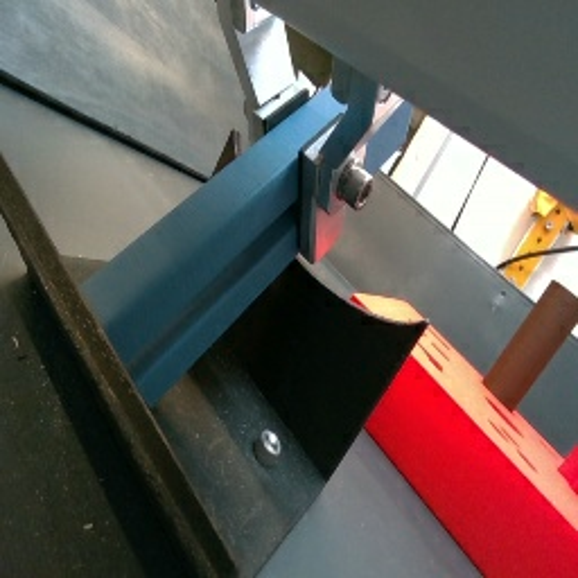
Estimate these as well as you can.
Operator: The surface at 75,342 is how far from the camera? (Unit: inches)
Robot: About 3.1 in.
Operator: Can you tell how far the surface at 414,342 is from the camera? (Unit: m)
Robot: About 0.141 m.
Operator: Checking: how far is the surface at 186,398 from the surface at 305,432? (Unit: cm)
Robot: About 5.6 cm.
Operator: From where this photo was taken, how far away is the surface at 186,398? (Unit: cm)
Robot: About 13.4 cm.
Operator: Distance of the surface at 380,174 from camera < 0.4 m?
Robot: No.
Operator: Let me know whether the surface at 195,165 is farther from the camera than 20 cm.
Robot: Yes.
